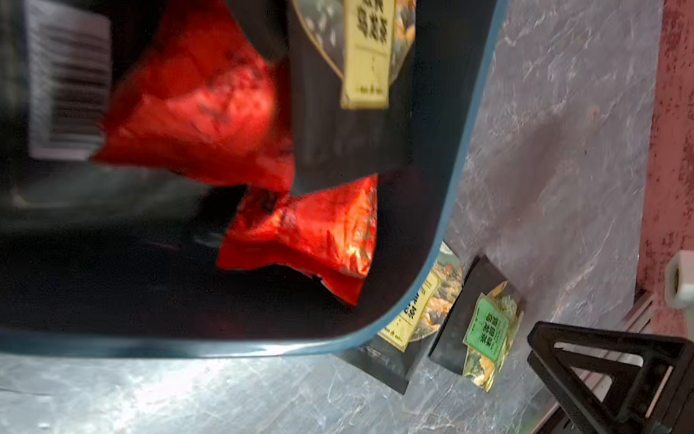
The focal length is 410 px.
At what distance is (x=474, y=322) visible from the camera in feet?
0.943

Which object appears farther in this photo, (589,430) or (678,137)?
(678,137)

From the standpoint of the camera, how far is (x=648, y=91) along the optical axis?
15.99 inches

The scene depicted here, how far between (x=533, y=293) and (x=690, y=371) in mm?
168

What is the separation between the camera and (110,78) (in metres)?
0.124

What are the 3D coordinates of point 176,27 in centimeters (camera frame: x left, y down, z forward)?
(3.9, -4.1, 11.2)

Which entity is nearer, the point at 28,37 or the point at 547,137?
the point at 28,37

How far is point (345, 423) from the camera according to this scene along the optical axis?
0.237 meters

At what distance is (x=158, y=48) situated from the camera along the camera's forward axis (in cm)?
10.9

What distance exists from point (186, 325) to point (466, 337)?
0.212m

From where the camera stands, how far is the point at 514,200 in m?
0.300

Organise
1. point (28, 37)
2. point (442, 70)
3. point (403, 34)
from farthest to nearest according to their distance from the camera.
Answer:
point (442, 70), point (403, 34), point (28, 37)

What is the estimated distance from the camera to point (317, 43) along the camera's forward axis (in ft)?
0.368

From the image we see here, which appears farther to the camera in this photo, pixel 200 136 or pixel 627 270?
pixel 627 270

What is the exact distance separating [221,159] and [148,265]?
0.056 m

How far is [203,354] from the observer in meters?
0.119

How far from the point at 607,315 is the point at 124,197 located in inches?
19.68

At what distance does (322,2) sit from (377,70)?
35 millimetres

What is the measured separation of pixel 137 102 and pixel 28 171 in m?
0.040

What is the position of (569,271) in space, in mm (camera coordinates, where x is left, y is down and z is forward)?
(-217, 49, 370)

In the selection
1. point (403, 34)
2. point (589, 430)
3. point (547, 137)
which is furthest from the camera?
point (547, 137)

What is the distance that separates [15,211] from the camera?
12.3 centimetres

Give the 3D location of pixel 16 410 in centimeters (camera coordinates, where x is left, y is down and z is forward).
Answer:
(11.1, 6.3, 15.6)
